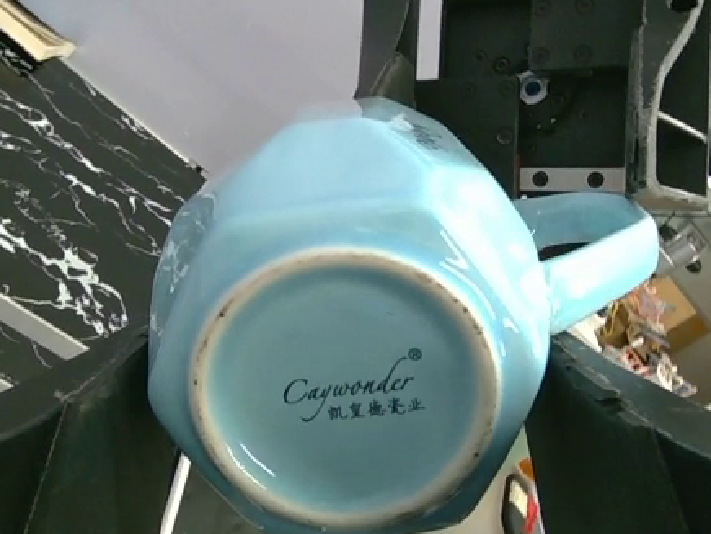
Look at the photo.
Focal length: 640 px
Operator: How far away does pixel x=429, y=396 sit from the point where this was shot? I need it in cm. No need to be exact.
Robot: 10 cm
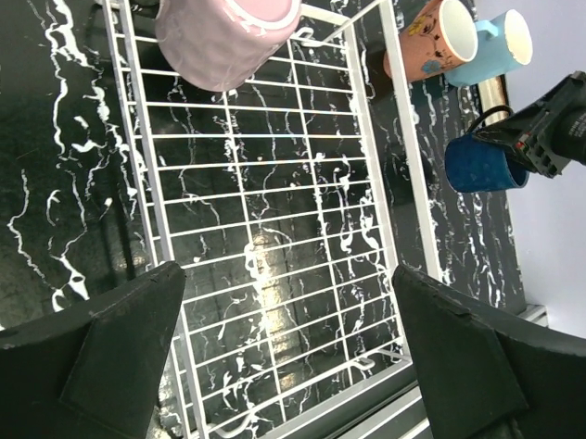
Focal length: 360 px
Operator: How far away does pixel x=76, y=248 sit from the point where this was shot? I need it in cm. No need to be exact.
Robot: 28 cm
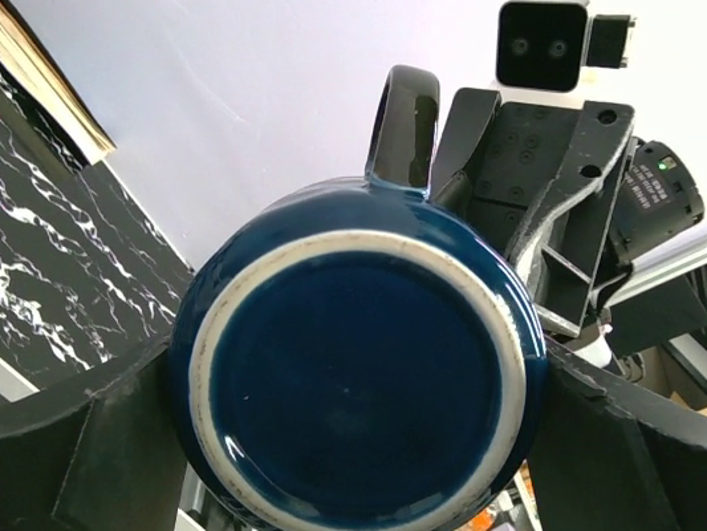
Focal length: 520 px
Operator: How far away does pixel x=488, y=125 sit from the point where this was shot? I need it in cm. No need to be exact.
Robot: 23 cm
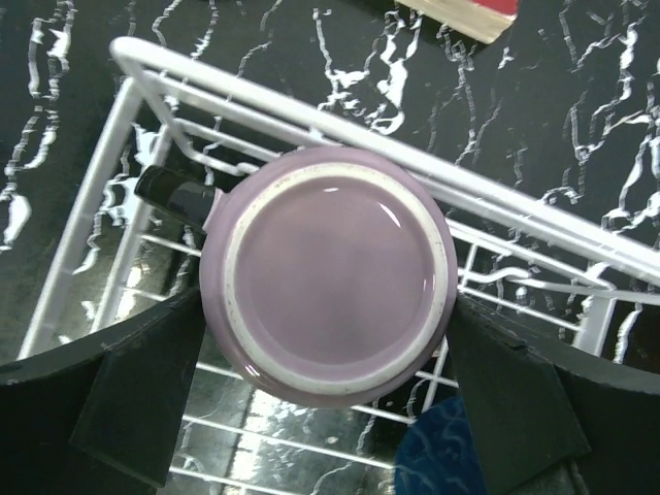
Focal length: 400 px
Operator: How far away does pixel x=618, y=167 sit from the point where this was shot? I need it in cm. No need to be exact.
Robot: 30 cm
